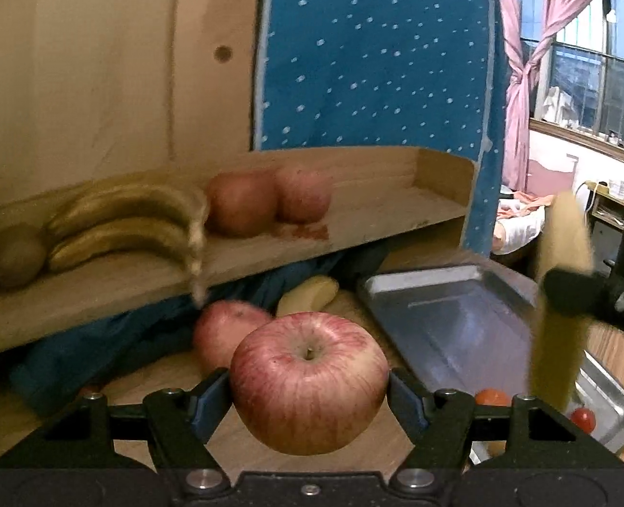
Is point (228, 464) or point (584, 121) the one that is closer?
point (228, 464)

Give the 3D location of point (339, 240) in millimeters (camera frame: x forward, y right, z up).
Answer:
(361, 28, 13)

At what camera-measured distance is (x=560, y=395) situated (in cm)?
13.0

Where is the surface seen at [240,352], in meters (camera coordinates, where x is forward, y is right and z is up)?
(0.137, -0.028, -0.039)

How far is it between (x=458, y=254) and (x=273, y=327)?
43.6 centimetres

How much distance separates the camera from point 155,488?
0.049 metres

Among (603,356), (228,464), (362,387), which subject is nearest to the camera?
(362,387)

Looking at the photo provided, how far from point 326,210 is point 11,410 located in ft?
1.195

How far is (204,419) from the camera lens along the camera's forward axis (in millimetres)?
102

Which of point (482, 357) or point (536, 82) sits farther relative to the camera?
point (536, 82)

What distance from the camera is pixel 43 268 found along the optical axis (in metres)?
0.257

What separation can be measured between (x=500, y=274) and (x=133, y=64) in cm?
48.8

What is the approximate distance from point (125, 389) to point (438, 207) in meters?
0.440

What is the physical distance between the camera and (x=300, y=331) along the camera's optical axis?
5.70 inches

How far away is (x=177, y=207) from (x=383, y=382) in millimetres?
224

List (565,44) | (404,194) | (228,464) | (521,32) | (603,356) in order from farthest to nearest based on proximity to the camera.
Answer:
(521,32), (565,44), (404,194), (603,356), (228,464)

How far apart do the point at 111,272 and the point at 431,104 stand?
1.681 feet

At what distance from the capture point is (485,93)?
1.798 feet

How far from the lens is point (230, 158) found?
37.2cm

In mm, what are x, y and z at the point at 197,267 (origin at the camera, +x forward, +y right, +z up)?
(260, -86, -10)

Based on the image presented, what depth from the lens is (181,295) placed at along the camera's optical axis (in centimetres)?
26.8

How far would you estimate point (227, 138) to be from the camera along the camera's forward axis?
369 millimetres
